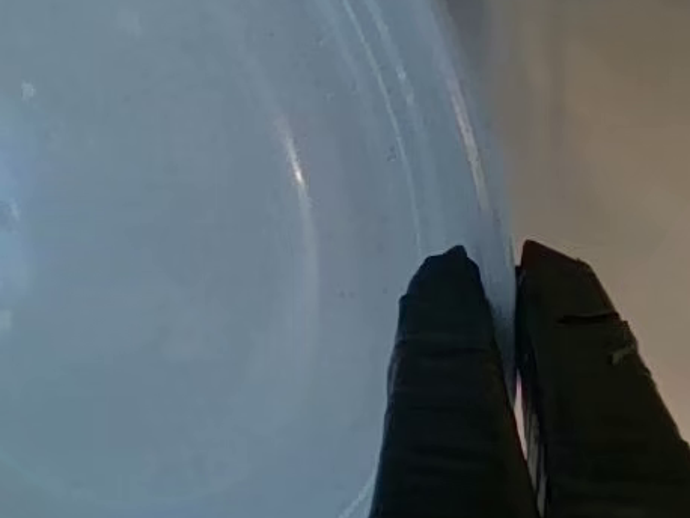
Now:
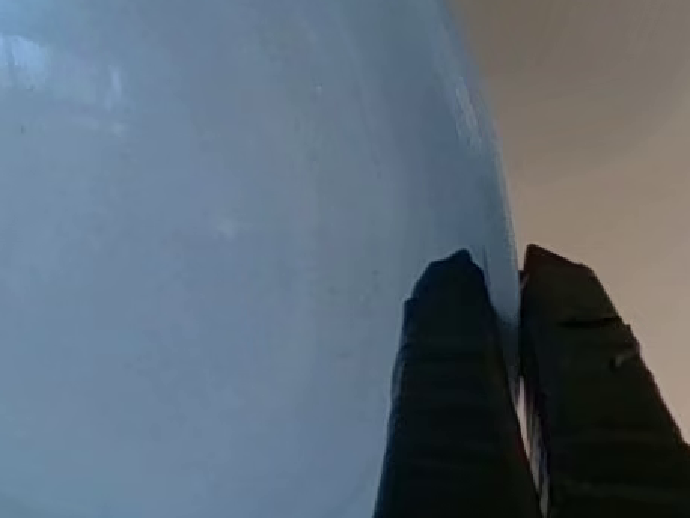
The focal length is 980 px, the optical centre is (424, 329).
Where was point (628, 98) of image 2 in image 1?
out of view
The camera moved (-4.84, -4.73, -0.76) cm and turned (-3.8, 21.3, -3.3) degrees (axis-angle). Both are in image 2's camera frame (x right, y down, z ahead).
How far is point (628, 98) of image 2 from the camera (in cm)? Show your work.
In image 1: out of view, so can't triangulate
Depth by eye: about 30.0 cm
